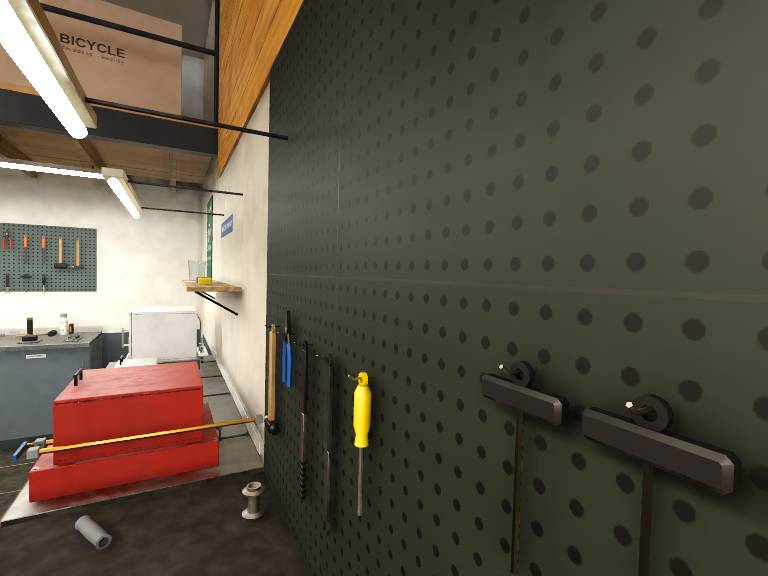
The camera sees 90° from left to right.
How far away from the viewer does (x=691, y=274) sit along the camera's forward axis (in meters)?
0.23

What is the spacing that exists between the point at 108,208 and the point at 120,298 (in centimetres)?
96.1

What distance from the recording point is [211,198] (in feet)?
10.92

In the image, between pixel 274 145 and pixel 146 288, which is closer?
pixel 274 145

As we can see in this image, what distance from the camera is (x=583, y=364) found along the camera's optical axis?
294 millimetres

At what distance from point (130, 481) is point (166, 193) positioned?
12.820ft

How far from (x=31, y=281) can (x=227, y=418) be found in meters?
3.49

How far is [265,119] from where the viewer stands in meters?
1.42

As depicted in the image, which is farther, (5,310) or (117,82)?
(5,310)

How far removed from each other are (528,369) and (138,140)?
298.8cm

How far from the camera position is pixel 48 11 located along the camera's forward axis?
2.32 m

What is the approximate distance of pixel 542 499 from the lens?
1.070 ft

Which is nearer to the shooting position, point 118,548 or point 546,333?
point 546,333

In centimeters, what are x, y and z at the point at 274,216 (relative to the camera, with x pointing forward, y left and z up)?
(120.0, 33.9, 22.1)

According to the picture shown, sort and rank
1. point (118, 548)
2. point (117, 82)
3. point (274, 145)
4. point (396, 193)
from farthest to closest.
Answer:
point (117, 82)
point (274, 145)
point (118, 548)
point (396, 193)

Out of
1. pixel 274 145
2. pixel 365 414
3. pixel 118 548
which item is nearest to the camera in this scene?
pixel 365 414

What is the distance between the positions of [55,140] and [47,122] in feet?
3.33

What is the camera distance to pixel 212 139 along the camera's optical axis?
2738 millimetres

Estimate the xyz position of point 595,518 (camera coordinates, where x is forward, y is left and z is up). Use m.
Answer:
(0.285, -0.156, -0.170)

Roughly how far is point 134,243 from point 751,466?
16.397 ft

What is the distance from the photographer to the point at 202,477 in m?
1.27

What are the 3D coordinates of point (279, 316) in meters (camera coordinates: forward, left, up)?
(1.135, 0.306, -0.084)

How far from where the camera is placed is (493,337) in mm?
377
